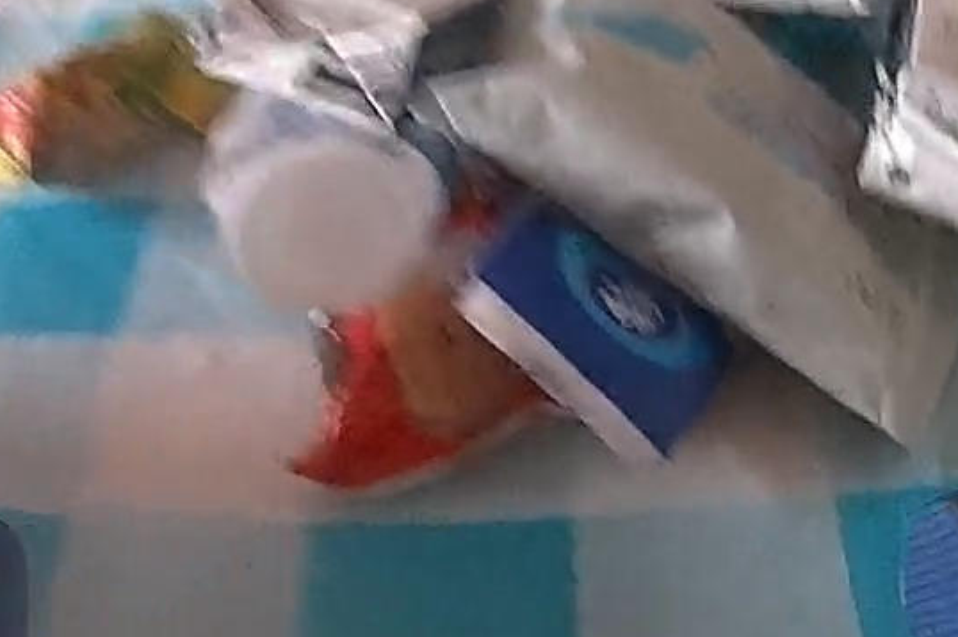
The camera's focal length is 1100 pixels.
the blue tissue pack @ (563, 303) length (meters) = 0.06
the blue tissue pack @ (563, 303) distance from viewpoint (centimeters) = 22
